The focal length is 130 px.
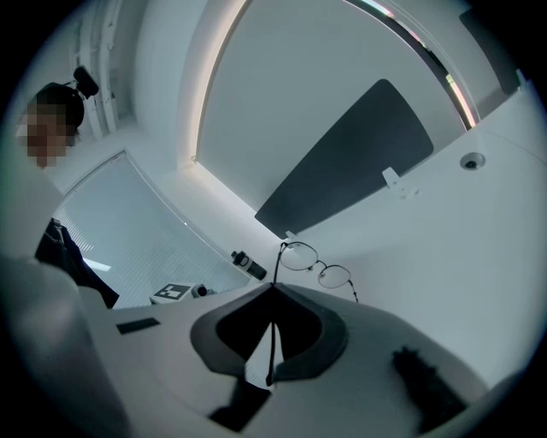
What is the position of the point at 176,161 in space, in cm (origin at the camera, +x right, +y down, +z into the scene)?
(-76.1, -45.6, 81.5)

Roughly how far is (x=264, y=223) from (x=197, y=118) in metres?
0.851

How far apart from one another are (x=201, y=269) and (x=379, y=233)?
0.946 m

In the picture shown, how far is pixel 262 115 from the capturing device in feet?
1.727

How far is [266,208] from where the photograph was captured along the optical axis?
674 millimetres

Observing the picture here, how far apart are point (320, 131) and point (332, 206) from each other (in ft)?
1.097

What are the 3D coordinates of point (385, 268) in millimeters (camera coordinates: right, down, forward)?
(220, 96, 199)

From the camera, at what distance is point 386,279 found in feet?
0.596

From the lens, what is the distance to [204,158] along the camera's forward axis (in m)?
0.897

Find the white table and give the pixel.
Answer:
[444,249]

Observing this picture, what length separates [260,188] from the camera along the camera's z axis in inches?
34.14

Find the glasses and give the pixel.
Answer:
(299, 256)

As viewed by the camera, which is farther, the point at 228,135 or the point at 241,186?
the point at 241,186

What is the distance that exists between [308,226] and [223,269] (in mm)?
641

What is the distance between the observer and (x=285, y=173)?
703 mm

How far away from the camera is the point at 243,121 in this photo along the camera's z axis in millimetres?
587

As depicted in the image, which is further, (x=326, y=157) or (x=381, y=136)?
(x=326, y=157)

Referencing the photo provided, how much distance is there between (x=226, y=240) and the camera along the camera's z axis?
88.4cm
